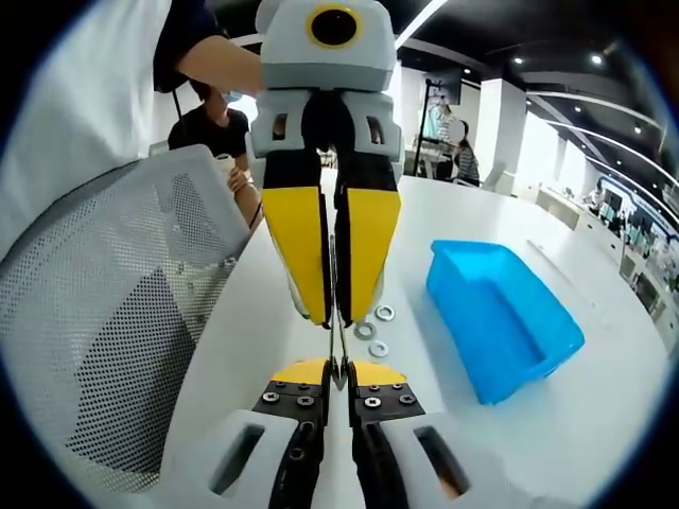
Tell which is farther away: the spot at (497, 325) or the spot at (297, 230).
spot at (497, 325)
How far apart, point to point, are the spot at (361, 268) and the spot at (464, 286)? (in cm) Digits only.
13.5
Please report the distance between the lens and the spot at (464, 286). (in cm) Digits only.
16.5
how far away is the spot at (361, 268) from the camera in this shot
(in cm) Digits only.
7.1
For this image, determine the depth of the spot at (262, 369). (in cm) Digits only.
14.4
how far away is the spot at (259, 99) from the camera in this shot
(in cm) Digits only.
9.7
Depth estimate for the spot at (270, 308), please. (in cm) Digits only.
19.8
